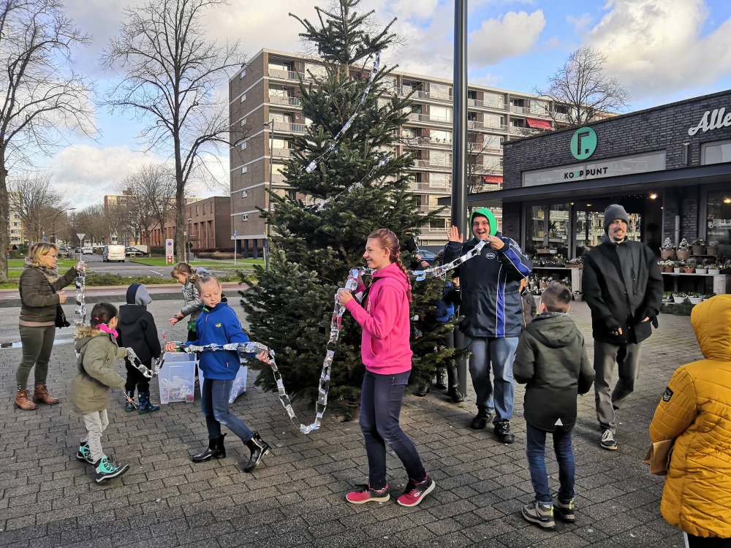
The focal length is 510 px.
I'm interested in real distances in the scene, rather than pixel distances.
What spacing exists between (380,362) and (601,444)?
259 cm

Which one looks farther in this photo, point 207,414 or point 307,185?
point 307,185

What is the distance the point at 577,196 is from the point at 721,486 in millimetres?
17205

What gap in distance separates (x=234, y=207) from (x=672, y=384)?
228 ft

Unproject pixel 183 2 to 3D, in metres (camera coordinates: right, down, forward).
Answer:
(-9.54, -14.26, 26.94)

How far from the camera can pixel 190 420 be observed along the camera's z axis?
5551 mm

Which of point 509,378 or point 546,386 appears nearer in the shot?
point 546,386

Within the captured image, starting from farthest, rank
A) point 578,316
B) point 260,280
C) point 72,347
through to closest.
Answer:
point 578,316
point 72,347
point 260,280

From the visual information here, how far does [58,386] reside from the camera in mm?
6902

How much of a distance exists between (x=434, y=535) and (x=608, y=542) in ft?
3.51

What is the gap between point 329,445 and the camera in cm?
480

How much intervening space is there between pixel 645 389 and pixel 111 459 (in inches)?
245

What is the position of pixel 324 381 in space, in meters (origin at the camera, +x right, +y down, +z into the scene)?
(-0.36, 0.94, 4.52)

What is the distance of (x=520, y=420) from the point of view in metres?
5.47

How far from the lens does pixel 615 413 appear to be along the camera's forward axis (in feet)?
18.6

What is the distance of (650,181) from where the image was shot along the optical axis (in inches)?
523

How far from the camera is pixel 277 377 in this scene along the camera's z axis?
4.64m

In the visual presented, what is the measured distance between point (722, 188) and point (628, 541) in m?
13.9

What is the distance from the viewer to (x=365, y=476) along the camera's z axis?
4.15 m

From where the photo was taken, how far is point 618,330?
4.65m

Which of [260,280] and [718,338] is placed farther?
[260,280]

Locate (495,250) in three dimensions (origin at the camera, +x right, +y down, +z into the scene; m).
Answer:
(1.22, -0.22, 4.81)

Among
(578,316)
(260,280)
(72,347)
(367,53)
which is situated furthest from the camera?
(578,316)
